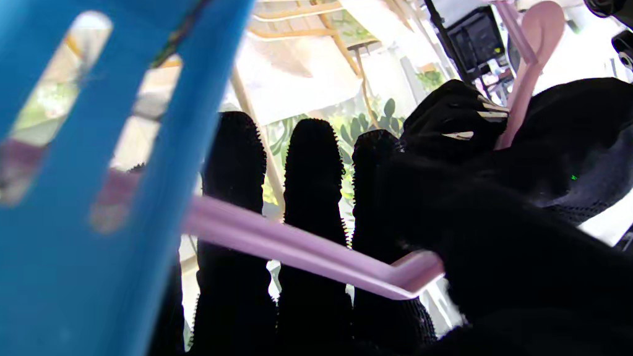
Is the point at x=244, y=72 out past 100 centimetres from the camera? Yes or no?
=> No.
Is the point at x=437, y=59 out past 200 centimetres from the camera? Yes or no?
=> No.
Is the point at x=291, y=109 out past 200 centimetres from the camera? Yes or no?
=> No.
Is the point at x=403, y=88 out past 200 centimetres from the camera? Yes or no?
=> No.
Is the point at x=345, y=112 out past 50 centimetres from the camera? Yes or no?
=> Yes.
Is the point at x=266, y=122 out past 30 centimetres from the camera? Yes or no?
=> Yes.
